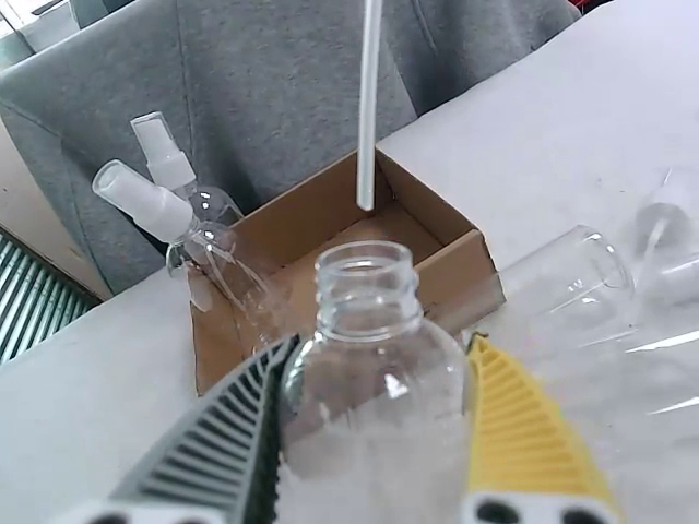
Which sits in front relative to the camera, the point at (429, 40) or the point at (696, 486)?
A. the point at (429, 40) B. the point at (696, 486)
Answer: B
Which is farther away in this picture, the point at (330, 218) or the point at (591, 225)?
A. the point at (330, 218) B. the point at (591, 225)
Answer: A
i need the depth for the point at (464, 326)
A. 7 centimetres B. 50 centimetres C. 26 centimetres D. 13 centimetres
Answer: C
